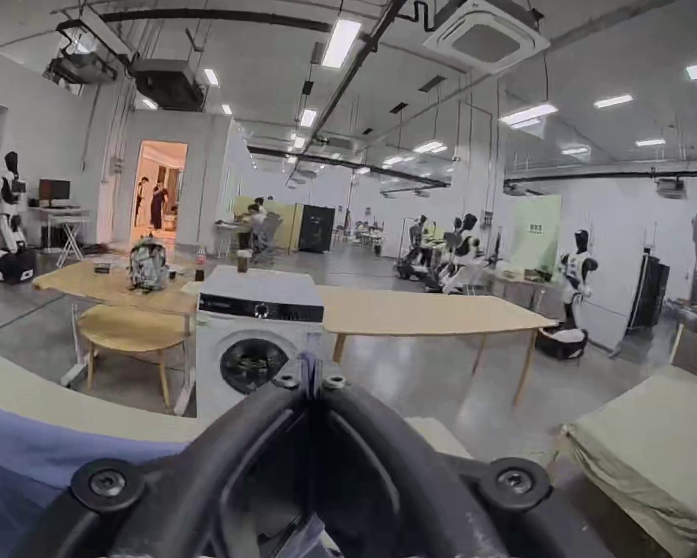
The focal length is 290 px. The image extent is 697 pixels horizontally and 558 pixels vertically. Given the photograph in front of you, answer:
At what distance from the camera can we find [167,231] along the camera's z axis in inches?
226.91

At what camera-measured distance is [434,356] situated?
3069mm

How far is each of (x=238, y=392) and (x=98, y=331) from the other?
91.0cm

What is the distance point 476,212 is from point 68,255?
8242 mm

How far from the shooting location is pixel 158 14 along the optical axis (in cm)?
211.3

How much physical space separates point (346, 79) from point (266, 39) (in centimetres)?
287.9

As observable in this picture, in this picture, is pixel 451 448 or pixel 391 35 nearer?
pixel 451 448

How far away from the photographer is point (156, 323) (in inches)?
62.48

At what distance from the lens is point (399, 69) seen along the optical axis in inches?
242.43

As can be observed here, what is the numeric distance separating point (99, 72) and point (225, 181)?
3.723m

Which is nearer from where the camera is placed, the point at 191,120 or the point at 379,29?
the point at 379,29

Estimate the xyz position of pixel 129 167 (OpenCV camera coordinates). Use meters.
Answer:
(-4.734, -2.312, 4.786)

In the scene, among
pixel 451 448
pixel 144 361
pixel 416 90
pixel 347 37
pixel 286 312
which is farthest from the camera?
pixel 416 90

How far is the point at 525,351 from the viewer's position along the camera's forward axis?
10.974 feet

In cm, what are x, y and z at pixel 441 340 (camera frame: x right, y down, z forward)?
(117.2, 78.8, 354.0)

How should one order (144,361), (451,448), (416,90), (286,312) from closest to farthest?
(451,448)
(286,312)
(144,361)
(416,90)

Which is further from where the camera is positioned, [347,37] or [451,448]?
[347,37]

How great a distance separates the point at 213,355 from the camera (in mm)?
1293

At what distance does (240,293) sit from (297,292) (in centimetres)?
30.6

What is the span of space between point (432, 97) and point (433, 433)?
8.974 m

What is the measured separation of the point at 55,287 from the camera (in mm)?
985

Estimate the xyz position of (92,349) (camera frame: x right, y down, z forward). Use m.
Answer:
(-1.493, 0.493, 1.265)

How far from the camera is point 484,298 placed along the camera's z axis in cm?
248.6
